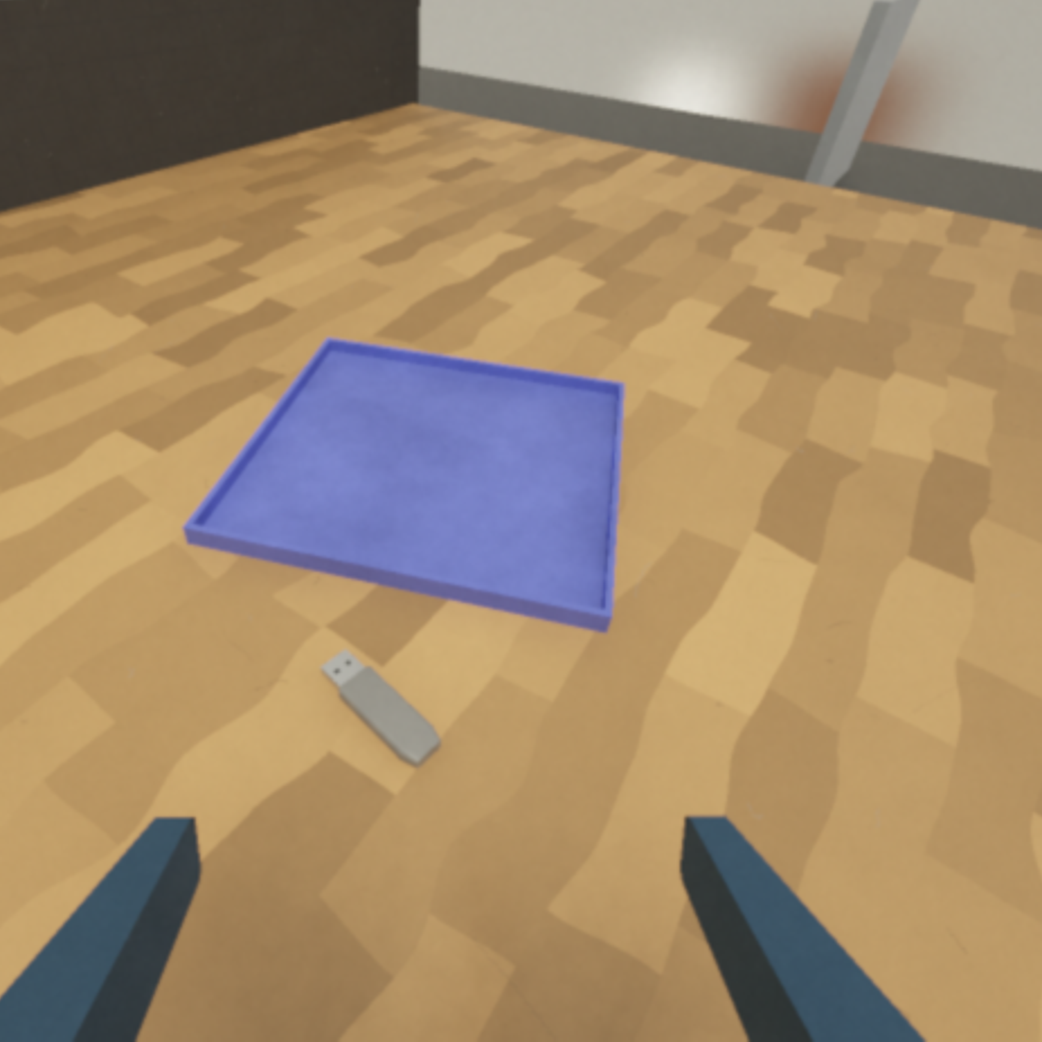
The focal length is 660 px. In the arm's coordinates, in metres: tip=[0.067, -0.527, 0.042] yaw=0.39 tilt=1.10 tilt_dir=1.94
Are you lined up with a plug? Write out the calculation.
Plug: at (383, 710)
Spot straight below the gripper: (423, 994)
Error right in the picture ≈ -0.014 m
Error up in the picture ≈ 0.079 m
Picture right, in the arm's axes = (cos(yaw), sin(yaw)) = (cos(0.39), sin(0.39)) = (0.925, 0.380)
Picture up, in the arm's axes = (-sin(yaw), cos(yaw)) = (-0.380, 0.925)
Move = error right · picture right + error up · picture up = -0.014 · (0.925, 0.380) + 0.079 · (-0.380, 0.925) = (-0.043, 0.068) m
New position = tip + move = (0.067, -0.527) + (-0.043, 0.068) = (0.024, -0.459) m
Length of the move = √((-0.043)² + 0.068²) = 0.080 m
Lined up (within 0.02 m)? 0.080 ≥ 0.02, so no
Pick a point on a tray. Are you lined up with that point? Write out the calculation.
Tray: at (433, 482)
Spot straight below the gripper: (423, 994)
Error right in the picture ≈ 0.004 m
Error up in the picture ≈ 0.206 m
Picture right, in the arm's axes = (cos(yaw), sin(yaw)) = (cos(0.39), sin(0.39)) = (0.925, 0.380)
Picture up, in the arm's axes = (-sin(yaw), cos(yaw)) = (-0.380, 0.925)
Move = error right · picture right + error up · picture up = 0.004 · (0.925, 0.380) + 0.206 · (-0.380, 0.925) = (-0.075, 0.192) m
New position = tip + move = (0.067, -0.527) + (-0.075, 0.192) = (-0.008, -0.335) m
Length of the move = √((-0.075)² + 0.192²) = 0.206 m
Lined up (within 0.02 m)? 0.206 ≥ 0.02, so no
